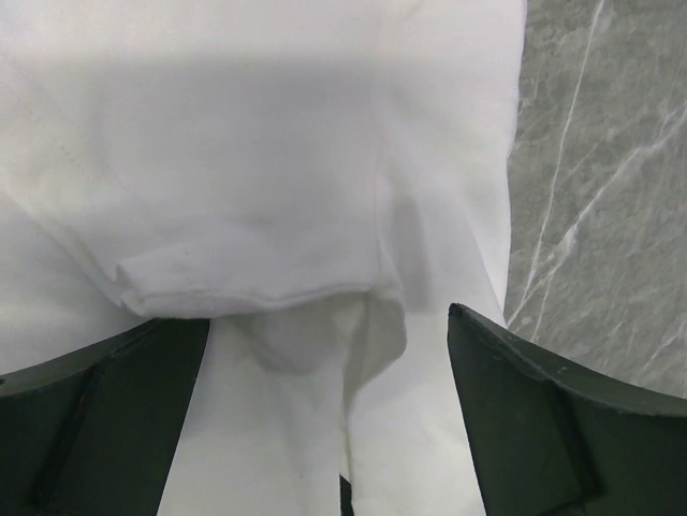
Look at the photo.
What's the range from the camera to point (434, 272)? Estimated at 0.194 m.
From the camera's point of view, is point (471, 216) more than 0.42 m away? No.
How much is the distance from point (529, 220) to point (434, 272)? Approximately 0.075 m.
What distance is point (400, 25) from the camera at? Maybe 0.162 m.
